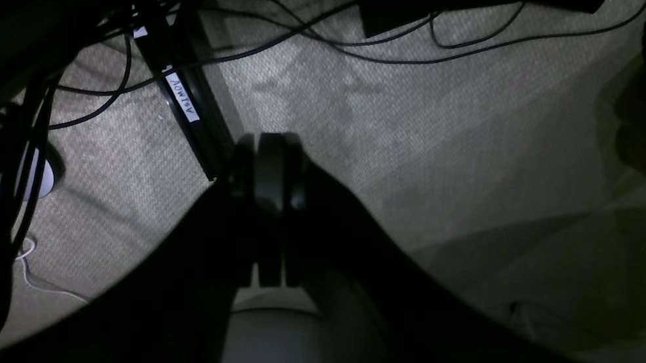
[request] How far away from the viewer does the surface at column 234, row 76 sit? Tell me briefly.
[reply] About 0.630m.
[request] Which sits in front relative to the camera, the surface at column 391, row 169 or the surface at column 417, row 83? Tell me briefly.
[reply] That would be the surface at column 417, row 83.
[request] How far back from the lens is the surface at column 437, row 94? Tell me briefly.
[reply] The camera is 0.685m from the surface at column 437, row 94.
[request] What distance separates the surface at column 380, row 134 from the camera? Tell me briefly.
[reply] 0.732m, roughly.
